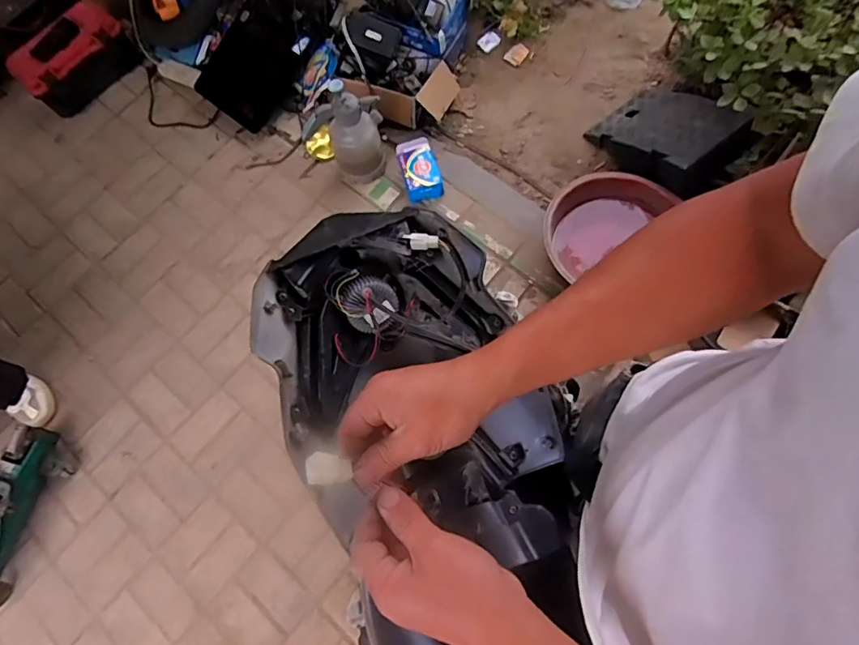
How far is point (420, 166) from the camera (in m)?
1.573
